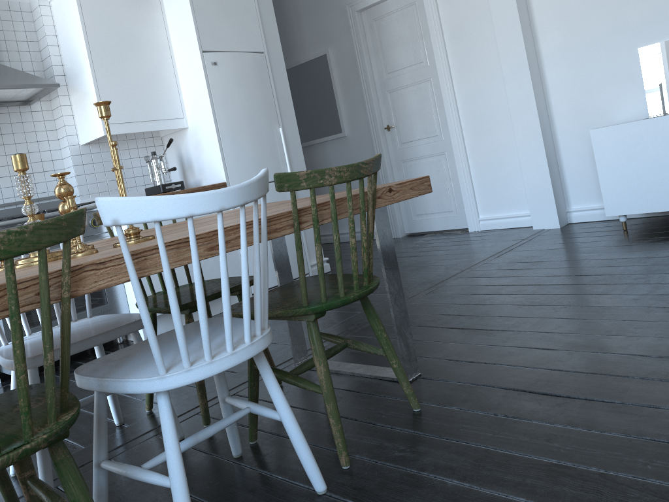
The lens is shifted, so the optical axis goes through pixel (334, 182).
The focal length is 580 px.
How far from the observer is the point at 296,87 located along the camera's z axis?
6597mm

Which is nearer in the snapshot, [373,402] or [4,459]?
[4,459]

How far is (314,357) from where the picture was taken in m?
1.63

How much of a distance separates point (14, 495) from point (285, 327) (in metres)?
1.73

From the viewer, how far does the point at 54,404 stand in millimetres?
1069

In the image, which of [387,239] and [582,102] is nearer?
[387,239]

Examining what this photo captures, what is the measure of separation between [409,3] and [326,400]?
15.1ft

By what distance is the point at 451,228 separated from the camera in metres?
5.57

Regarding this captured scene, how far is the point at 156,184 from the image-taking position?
4116 mm

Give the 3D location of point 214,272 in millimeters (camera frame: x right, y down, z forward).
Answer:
(-809, 606, 3883)

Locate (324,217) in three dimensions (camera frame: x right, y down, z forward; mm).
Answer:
(-29, 103, 1668)

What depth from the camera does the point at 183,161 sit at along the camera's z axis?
4372 millimetres

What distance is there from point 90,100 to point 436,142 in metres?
3.11

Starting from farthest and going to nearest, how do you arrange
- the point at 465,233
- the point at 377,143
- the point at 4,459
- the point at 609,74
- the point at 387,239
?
1. the point at 377,143
2. the point at 465,233
3. the point at 609,74
4. the point at 387,239
5. the point at 4,459

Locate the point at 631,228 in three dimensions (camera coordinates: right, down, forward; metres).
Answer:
(2.07, 0.32, 4.01)

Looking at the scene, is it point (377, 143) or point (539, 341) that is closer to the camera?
point (539, 341)

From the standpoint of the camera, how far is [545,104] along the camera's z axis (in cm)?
469

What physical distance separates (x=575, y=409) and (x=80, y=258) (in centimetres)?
141

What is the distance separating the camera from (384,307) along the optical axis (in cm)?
319

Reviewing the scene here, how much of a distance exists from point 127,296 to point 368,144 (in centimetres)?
314

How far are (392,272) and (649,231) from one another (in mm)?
2543

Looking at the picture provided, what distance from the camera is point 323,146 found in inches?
255

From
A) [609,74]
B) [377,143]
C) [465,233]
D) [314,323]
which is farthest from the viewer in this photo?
[377,143]
